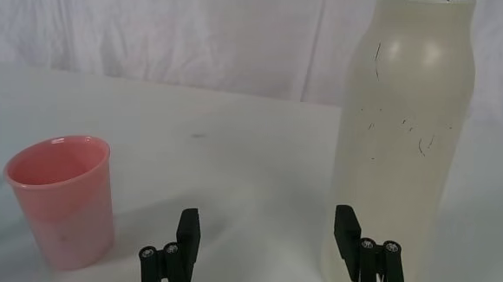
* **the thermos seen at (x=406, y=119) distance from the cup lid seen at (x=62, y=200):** 21.7cm
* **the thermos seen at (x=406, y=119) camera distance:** 17.4cm
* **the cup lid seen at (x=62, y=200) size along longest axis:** 10.0cm
